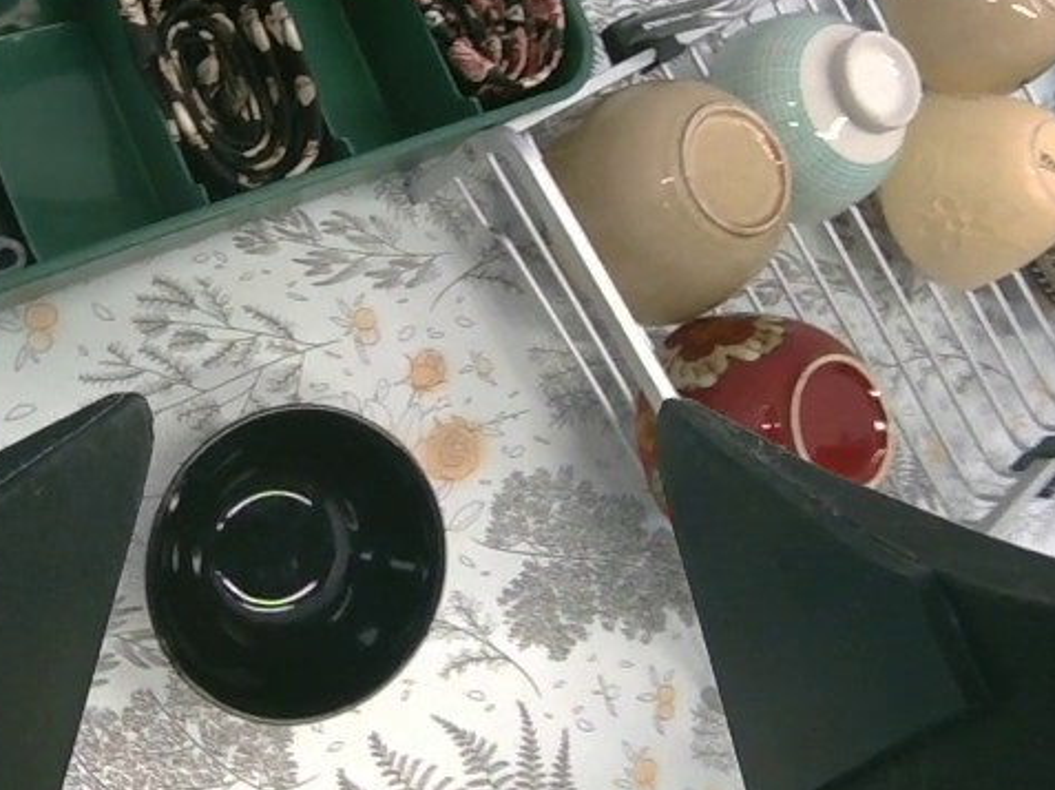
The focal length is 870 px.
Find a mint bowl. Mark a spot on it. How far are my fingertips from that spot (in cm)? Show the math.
Where the fingertips would meet: pixel (401, 416), depth ≈ 14.9 cm
Mint bowl: pixel (815, 107), depth ≈ 40.7 cm
Ahead = object depth − fingertip depth = 40.7 − 14.9 = 25.8 cm
Right of the fingertips ≈ 19.3 cm
Down from the fingertips ≈ -11.4 cm
Straight-line distance = √(ahead² + right² + down²) = √(25.8² + 19.3² + (-11.4)²) = 34.2 cm
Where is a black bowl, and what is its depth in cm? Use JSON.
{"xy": [297, 558], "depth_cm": 35.7}
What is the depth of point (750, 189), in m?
0.360
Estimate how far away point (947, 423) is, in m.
0.529
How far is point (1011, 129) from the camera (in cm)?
43.6
